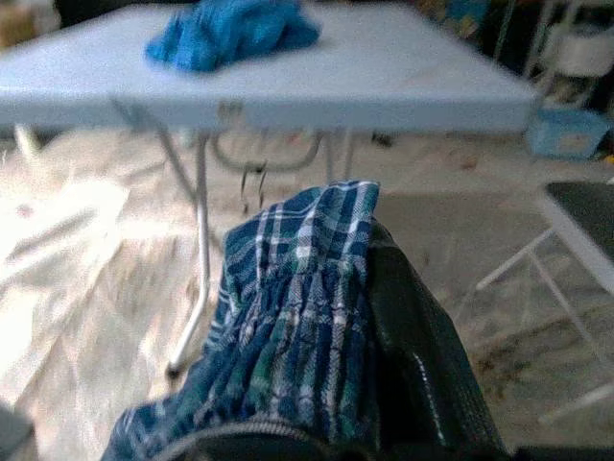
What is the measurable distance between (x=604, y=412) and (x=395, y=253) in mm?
1115

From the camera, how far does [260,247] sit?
0.299ft

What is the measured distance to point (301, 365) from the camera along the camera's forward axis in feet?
0.20

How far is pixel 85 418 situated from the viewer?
891 mm

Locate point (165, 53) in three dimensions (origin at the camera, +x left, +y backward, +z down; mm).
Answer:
(196, -541, -241)

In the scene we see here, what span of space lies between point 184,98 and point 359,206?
421 millimetres

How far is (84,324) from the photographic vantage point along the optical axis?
1.10 meters

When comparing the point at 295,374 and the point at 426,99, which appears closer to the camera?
the point at 295,374

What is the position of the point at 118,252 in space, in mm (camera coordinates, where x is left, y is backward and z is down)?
(649, -1343, 90)

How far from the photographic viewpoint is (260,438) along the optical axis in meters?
0.06

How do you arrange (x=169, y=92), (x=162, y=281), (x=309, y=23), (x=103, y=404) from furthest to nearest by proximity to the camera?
(x=162, y=281) → (x=103, y=404) → (x=309, y=23) → (x=169, y=92)

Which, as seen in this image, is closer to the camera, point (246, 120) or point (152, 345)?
point (246, 120)

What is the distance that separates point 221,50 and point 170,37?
7.4 centimetres

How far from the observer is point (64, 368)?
0.99 m

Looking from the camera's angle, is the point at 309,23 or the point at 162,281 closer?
the point at 309,23

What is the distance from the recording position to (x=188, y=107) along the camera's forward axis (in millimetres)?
459

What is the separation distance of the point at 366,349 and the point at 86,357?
116.0cm

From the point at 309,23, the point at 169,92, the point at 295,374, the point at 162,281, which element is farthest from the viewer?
the point at 162,281

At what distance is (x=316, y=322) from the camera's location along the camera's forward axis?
6.6 cm

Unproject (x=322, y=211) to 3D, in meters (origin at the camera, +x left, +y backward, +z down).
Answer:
(-0.004, -0.090, -0.003)

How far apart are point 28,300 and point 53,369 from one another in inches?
12.04

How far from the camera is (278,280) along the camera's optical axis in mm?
77

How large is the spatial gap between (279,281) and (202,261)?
38.15 inches
